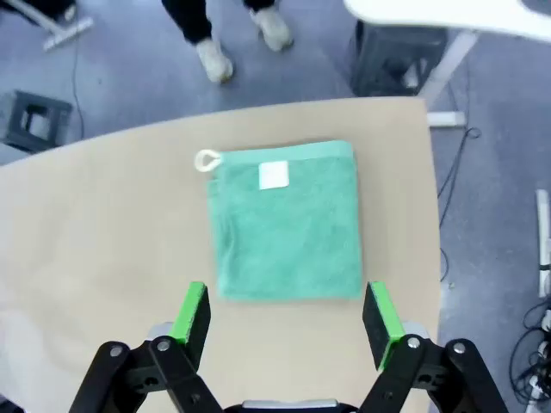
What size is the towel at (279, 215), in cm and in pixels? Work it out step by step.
Physical size: about 17.7 cm
Edge pixels: (275, 148), (286, 299)
Size in the image = sqrt((286 - 275)^2 + (299 - 148)^2) = 151 px
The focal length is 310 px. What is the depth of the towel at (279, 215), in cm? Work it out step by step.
Distance from the camera = focal length * physical size / size in the image = 310 * 17.7 / 151 = 36.3 cm
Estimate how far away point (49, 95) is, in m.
1.571
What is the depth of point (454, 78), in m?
1.165
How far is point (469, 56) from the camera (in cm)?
114.7
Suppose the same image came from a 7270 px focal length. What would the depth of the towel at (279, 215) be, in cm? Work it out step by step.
Distance from the camera = focal length * physical size / size in the image = 7270 * 17.7 / 151 = 852.2 cm
